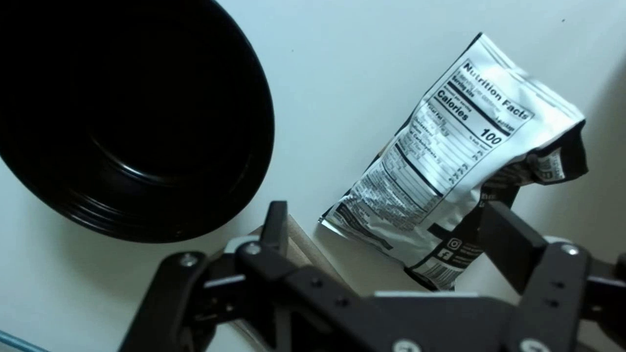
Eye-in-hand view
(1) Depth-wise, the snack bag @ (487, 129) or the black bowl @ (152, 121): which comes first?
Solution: The snack bag.
